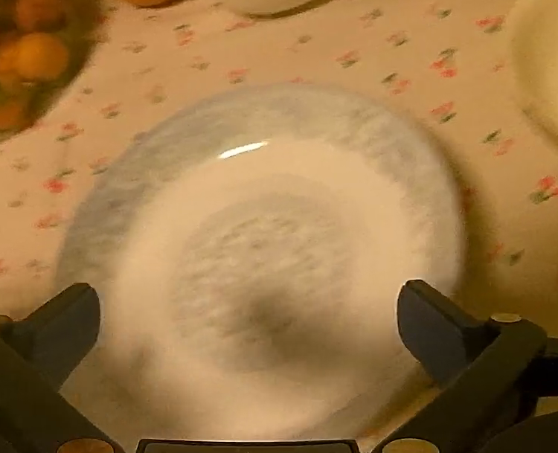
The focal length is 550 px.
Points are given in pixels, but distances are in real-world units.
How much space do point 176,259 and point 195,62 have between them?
14.1cm

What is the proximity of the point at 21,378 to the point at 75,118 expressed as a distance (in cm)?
29.0

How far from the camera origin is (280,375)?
211mm

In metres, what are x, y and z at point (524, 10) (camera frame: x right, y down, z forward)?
(0.110, -0.092, 0.217)

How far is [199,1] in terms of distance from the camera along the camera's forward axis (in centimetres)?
36.3

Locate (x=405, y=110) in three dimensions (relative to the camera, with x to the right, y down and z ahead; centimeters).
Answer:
(6.2, -5.5, 26.0)

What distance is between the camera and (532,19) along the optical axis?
21.8cm

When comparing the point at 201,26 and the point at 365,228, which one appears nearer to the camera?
the point at 365,228

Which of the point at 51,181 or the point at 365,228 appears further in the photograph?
the point at 51,181

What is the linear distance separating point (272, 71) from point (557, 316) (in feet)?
0.656

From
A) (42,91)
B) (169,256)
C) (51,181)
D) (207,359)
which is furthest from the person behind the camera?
(42,91)

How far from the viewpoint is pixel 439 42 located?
27.5 cm

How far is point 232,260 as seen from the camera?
242 millimetres

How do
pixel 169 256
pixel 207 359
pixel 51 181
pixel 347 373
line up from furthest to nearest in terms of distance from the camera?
pixel 51 181 > pixel 169 256 > pixel 207 359 > pixel 347 373

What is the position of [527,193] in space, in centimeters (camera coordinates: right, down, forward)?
(10.5, -1.2, 21.9)

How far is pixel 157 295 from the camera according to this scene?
24.4 cm

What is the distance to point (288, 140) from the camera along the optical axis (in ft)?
0.825

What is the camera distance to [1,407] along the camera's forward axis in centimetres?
6.5

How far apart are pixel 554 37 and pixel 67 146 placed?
0.280m

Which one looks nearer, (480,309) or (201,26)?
(480,309)

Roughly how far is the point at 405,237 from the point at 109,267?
5.25 inches

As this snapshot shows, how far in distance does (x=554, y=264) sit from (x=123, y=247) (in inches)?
7.50

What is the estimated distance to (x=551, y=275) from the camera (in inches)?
7.84
